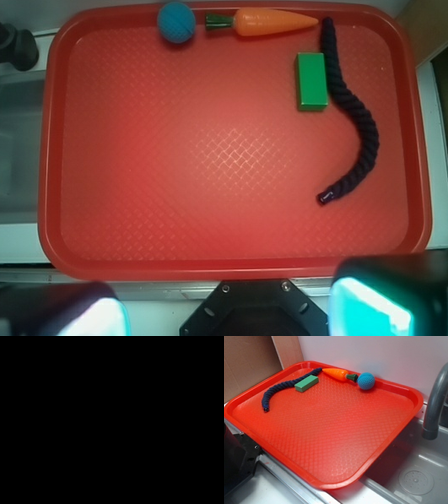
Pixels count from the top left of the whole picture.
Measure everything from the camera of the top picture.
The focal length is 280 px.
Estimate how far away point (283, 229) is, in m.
0.29
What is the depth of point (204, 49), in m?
0.31
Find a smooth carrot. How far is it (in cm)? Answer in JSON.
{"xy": [275, 23], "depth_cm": 29.2}
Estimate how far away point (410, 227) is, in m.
0.29
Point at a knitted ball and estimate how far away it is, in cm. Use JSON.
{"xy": [177, 23], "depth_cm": 27.9}
